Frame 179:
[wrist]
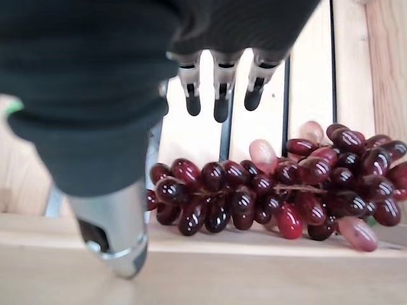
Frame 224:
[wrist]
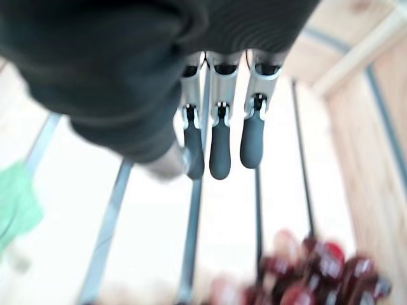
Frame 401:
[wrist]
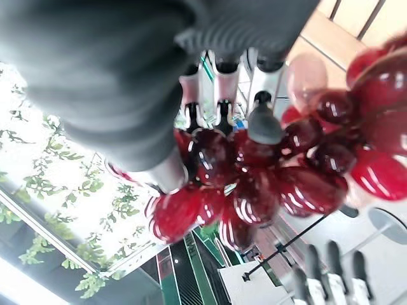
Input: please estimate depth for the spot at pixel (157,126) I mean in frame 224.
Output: 66 mm
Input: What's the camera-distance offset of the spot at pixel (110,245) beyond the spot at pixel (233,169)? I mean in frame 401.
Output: 704 mm
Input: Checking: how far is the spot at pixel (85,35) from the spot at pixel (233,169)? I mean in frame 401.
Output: 94 mm
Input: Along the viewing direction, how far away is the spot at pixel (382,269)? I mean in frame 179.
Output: 113 mm
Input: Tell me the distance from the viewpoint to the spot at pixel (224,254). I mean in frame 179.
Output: 111 mm
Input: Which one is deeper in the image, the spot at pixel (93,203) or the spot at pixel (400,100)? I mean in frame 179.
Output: the spot at pixel (400,100)
